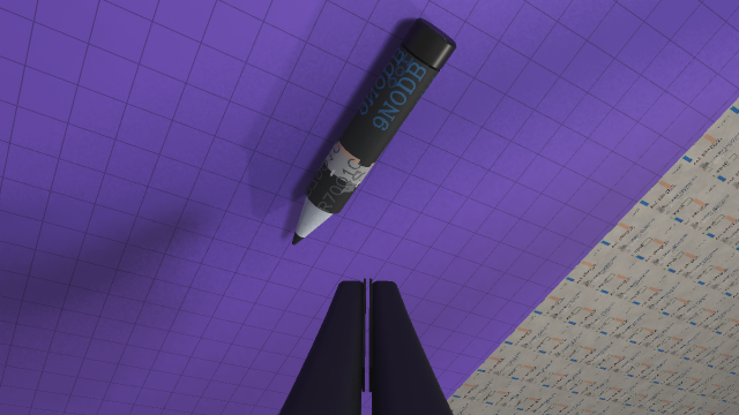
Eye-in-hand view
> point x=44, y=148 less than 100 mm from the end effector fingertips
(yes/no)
No.
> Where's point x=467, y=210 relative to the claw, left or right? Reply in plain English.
Aligning the TCP with point x=467, y=210 requires a shift to the right.
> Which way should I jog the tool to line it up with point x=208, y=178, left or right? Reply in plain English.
Compared with the jaws, point x=208, y=178 is off to the left.
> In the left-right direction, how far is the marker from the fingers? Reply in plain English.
Lining my fingers up with the marker takes a sideways move of 3 mm right.
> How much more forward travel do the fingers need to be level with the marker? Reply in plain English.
The gripper's remaining advance to be level with the marker is 92 mm.
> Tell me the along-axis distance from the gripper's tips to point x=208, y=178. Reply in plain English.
For the fingertips to be even with point x=208, y=178, the arm must advance 99 mm.
